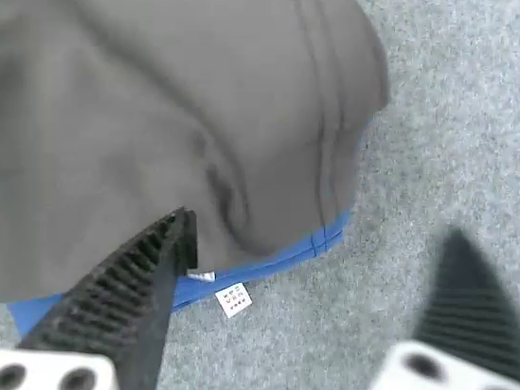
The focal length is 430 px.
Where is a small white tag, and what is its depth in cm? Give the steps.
Location: (231, 298)
Edges: (222, 306), (247, 291)
Size in pixels = √((247 − 222)² + (306 − 291)²) = 29 px
Physical size ≈ 1.5 cm
Distance from the camera = focal length × physical size ÷ size in pixels = 430 × 1.5 ÷ 29 = 22.2 cm
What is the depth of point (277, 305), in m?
0.22
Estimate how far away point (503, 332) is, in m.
0.08
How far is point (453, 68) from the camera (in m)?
0.24
